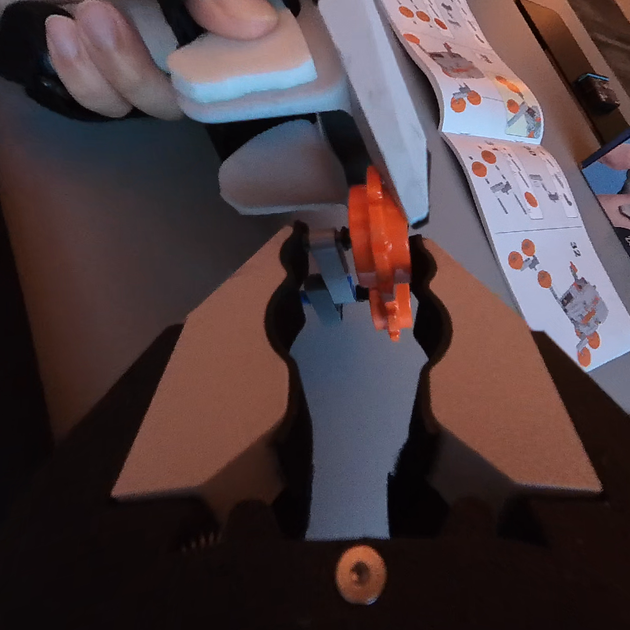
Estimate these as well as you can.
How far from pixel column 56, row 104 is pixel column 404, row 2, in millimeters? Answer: 293 mm
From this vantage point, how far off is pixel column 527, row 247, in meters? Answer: 0.28 m
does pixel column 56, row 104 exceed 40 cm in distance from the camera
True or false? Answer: false
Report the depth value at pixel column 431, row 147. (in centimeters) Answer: 28 cm
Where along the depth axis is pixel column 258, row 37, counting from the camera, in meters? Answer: 0.11 m
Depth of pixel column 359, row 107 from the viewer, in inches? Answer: 4 in
